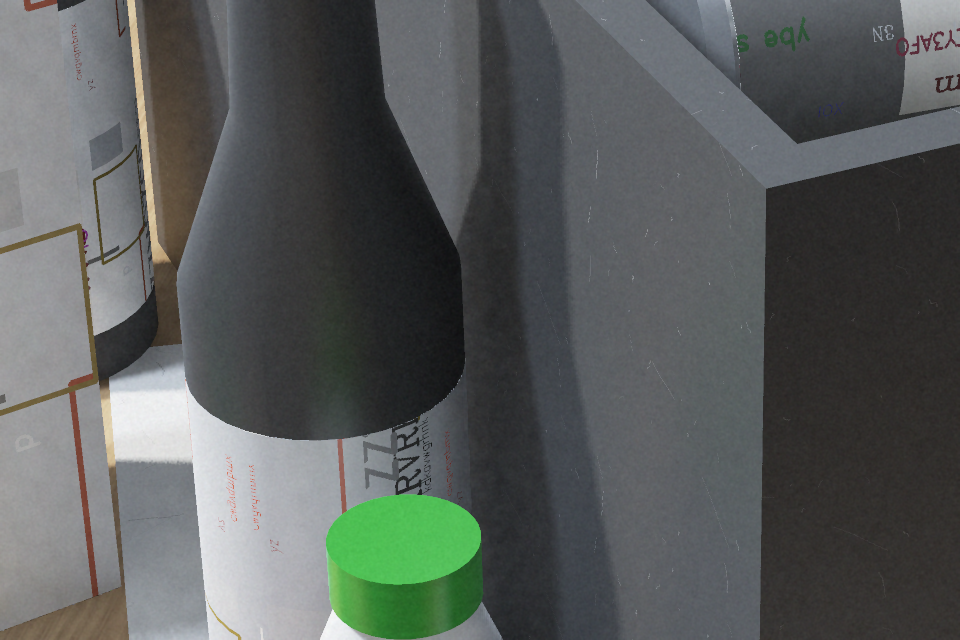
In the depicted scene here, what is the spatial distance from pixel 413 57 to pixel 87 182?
0.198 meters

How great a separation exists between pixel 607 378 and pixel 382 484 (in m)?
0.068

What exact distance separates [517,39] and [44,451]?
0.697ft

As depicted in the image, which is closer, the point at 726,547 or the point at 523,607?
the point at 726,547

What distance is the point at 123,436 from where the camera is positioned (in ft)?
2.939

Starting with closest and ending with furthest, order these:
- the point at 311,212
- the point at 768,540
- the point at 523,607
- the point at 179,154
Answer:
the point at 768,540
the point at 311,212
the point at 523,607
the point at 179,154

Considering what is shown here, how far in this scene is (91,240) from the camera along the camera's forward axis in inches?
35.35

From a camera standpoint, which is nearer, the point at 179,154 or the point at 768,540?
the point at 768,540

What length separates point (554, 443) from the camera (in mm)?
685

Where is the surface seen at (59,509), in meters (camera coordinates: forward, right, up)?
(0.817, -0.104, -0.047)

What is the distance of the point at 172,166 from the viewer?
3.105 ft

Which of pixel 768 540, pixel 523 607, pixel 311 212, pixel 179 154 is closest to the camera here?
pixel 768 540

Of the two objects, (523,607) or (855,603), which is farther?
(523,607)

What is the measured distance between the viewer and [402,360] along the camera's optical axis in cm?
67.9

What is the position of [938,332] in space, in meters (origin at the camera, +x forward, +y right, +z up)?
(0.582, 0.081, -0.002)

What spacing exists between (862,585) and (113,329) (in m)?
0.359

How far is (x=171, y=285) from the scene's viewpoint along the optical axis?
0.967 metres

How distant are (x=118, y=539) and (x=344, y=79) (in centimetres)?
23.5

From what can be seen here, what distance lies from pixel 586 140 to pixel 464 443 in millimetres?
106

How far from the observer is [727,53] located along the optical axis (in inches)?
25.82

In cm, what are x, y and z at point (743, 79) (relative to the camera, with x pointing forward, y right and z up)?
(65.7, 5.2, 4.8)

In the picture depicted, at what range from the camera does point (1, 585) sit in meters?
0.818

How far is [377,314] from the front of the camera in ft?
2.204
